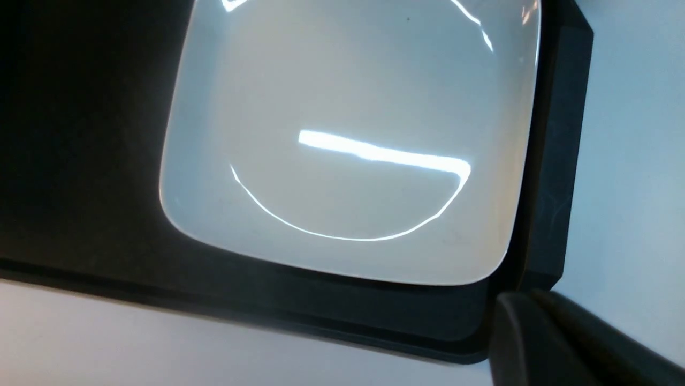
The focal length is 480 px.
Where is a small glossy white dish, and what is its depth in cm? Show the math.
Location: (345, 143)
Endpoints: (170, 111), (526, 147)
Size in the image = sqrt((526 - 170)^2 + (147 - 111)^2) = 358 px
Actual size ≈ 24.6 cm
Distance = focal length * actual size / size in the image = 480 * 24.6 / 358 = 33.0 cm
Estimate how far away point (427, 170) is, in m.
0.34
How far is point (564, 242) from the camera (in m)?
0.32
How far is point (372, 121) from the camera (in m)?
0.34
